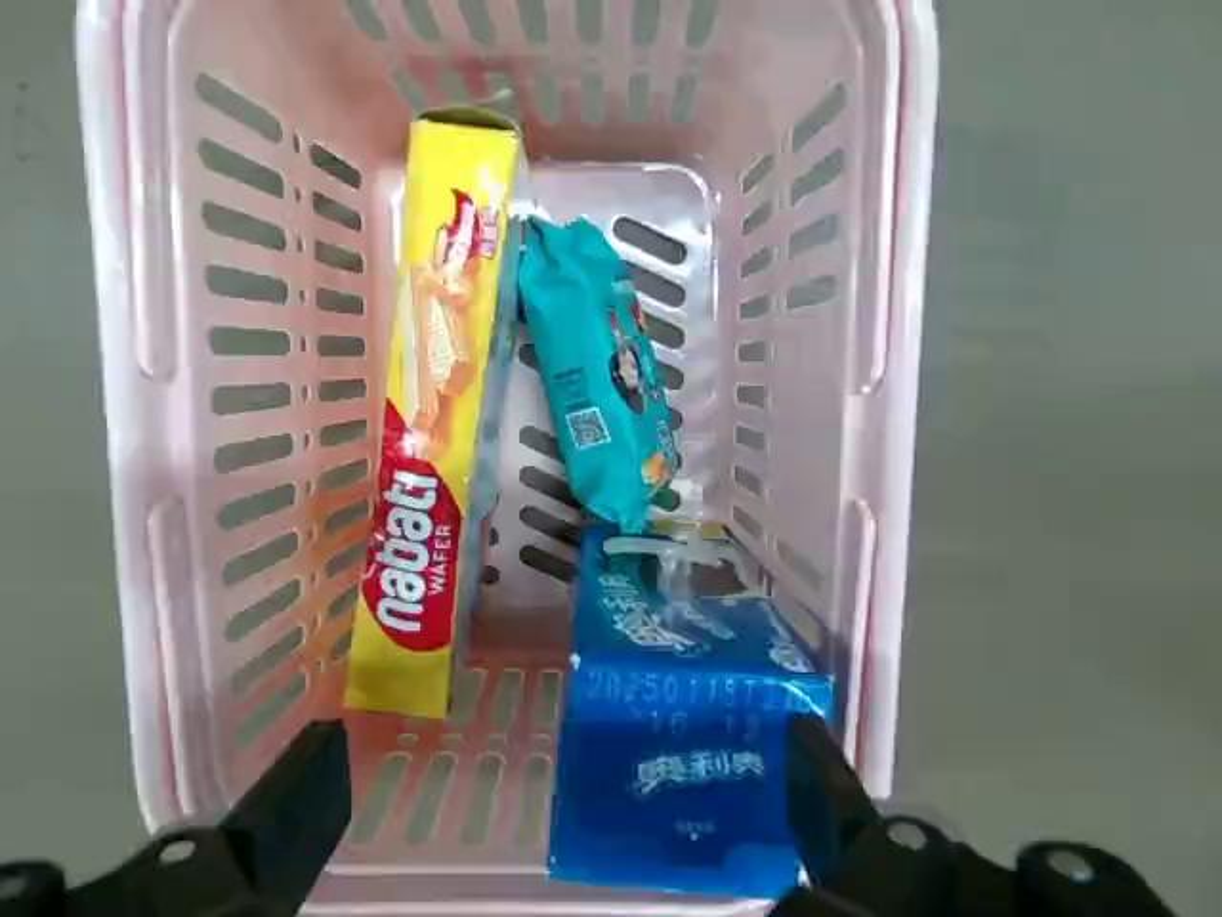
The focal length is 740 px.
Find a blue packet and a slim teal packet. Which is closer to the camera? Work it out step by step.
Blue packet: at (688, 734), depth: about 16.3 cm
Slim teal packet: at (596, 373), depth: about 28.1 cm
Compare the depths: 16.3 < 28.1
Closer to the camera: blue packet
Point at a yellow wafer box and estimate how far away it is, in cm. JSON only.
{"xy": [430, 497], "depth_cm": 23.8}
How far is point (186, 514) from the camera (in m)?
0.194
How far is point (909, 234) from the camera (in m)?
0.176
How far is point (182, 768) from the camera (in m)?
0.194
